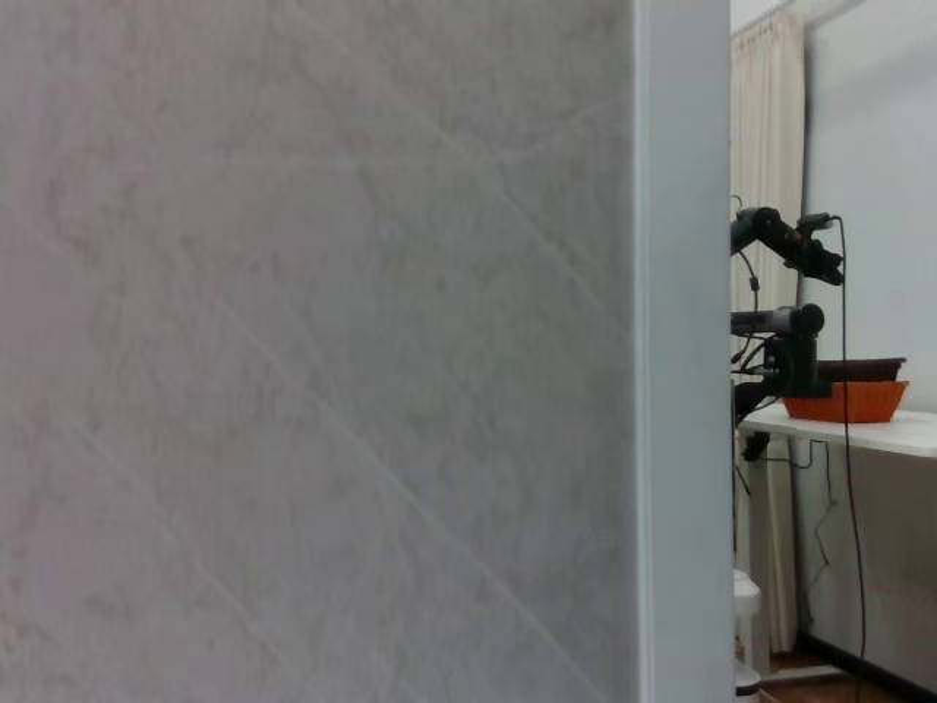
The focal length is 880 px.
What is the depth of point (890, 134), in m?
2.42
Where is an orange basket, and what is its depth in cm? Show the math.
Position in the image: (863, 400)
Edges: (784, 402), (899, 402)
Apparent span = 899 - 784 = 115 px
True span: about 25.7 cm
Distance from the camera = focal length * true span / apparent span = 880 * 25.7 / 115 = 196.7 cm
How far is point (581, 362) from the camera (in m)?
0.51
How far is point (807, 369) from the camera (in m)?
1.70
